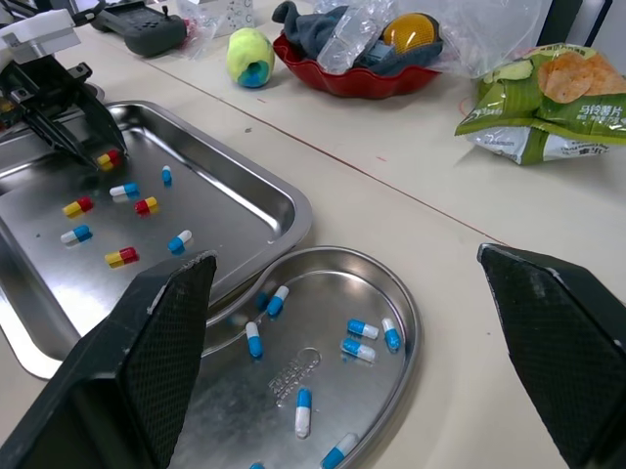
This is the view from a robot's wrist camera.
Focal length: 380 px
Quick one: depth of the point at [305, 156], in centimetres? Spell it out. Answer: Thirty-eight centimetres.
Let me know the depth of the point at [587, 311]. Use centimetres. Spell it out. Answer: Six centimetres.
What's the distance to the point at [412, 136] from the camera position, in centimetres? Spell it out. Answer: Forty-one centimetres.
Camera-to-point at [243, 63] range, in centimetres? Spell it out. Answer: Forty-six centimetres.
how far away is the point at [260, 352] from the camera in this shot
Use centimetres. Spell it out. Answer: Twenty-three centimetres.
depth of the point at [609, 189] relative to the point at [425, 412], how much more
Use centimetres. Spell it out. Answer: Fourteen centimetres.
